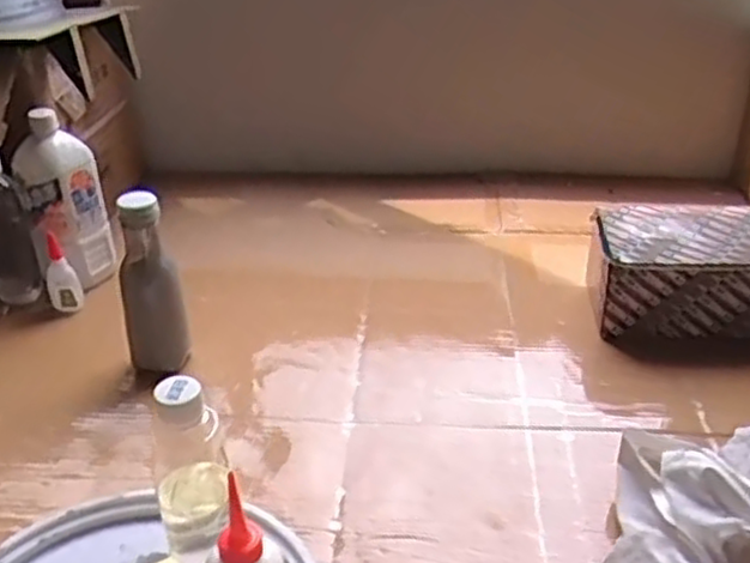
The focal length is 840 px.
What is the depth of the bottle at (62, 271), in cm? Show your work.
Edge pixels: (48, 230), (72, 313)
Actual size ≈ 10.5 cm
Apparent size = √((72 − 48)² + (313 − 230)²) = 86 px
Depth = focal length × actual size ÷ apparent size = 840 × 10.5 ÷ 86 = 102.6 cm
